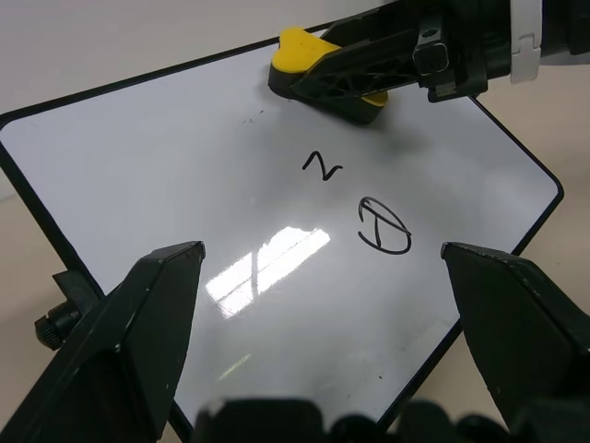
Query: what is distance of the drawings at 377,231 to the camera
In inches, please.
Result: 7.5 in
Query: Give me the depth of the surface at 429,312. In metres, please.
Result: 0.177 m
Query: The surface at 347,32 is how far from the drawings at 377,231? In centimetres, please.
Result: 11.4 cm
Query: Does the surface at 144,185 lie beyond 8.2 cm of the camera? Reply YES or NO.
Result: YES
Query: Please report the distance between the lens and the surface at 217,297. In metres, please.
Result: 0.149 m
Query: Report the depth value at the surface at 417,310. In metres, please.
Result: 0.176 m
